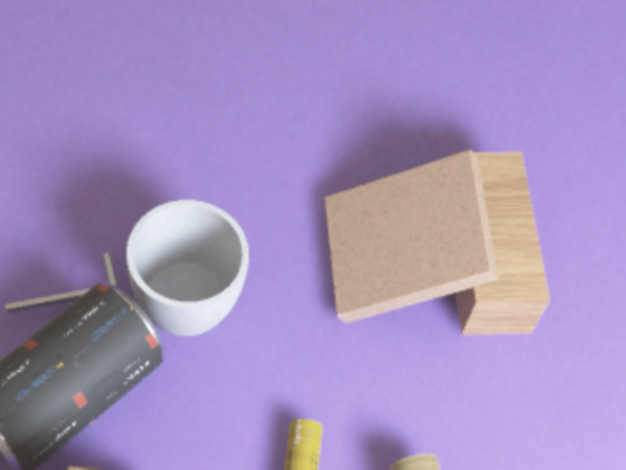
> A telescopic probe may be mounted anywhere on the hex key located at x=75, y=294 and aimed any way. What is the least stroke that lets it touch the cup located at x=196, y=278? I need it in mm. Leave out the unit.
13
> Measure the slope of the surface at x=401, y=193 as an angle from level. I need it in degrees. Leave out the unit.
33
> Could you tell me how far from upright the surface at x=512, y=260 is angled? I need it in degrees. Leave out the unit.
90
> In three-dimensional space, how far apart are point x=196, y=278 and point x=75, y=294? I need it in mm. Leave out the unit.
83
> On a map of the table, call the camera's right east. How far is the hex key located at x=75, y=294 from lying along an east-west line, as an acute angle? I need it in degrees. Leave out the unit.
15
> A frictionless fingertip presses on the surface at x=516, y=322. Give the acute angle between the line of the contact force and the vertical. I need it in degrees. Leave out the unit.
90
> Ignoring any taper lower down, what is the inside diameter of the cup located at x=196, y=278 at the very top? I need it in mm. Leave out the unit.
70
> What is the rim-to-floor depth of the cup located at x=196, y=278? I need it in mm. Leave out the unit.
61
